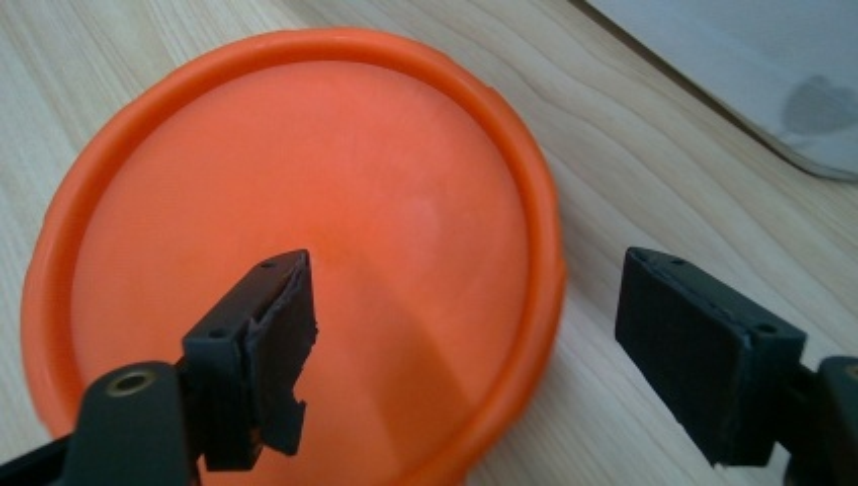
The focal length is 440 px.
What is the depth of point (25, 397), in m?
0.133
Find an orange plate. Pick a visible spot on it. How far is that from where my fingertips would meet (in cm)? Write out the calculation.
Where the fingertips would meet: at (463, 268), depth ≈ 11.2 cm
Orange plate: at (322, 142), depth ≈ 14.3 cm
Ahead = object depth - fingertip depth = 14.3 - 11.2 = 3.1 cm
Right of the fingertips ≈ -4.3 cm
Down from the fingertips ≈ -3.9 cm
Total distance = √(ahead² + right² + down²) = √(3.1² + (-4.3)² + (-3.9)²) = 6.6 cm
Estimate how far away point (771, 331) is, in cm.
6.2
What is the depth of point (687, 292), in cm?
7.4
